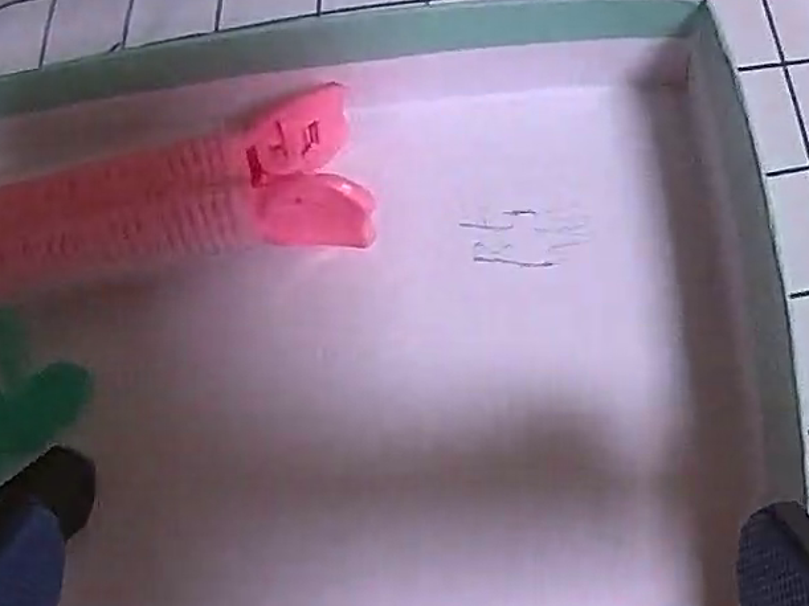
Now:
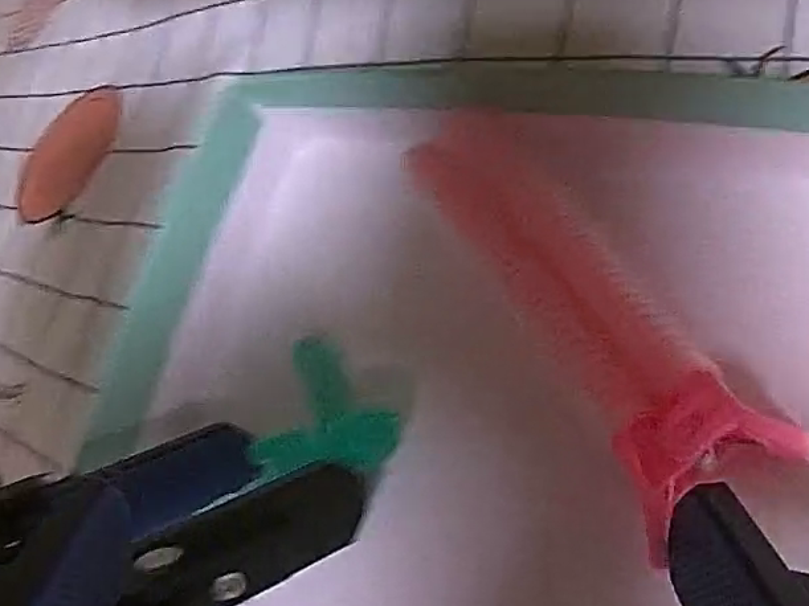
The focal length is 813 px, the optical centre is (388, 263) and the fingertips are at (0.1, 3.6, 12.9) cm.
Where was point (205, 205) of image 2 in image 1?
out of view
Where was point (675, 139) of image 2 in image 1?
[32, 127]
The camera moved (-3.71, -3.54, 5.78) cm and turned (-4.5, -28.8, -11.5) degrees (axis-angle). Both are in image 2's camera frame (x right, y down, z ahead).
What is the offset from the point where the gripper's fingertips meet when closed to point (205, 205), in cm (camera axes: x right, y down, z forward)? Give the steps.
Same point in image 1: out of view, so can't triangulate
Depth by eye ≈ 21.7 cm
Right of the camera = (x - centre x) · depth / focal length = (205 - 388) · 21.7 / 813 = -4.9 cm
Down from the camera = (y - centre y) · depth / focal length = (205 - 263) · 21.7 / 813 = -1.5 cm
Offset = (right, down, depth) - fingertips = (-4.9, -1.5, 21.7) - (0.1, 3.6, 12.9) = (-5.0, -5.1, 8.8) cm
Is that point where the fingertips would close? no
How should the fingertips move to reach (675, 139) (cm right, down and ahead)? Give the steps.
Same point in image 1: (32, 127)
Lens distortion: too large to triangulate
Depth by eye ≈ 15.6 cm
Right of the camera ≈ 5.8 cm
Down from the camera ≈ -2.5 cm
Offset = (right, down, depth) - fingertips = (5.8, -2.5, 15.6) - (0.1, 3.6, 12.9) = (5.7, -6.1, 2.7) cm
Is that point where the fingertips would close? no
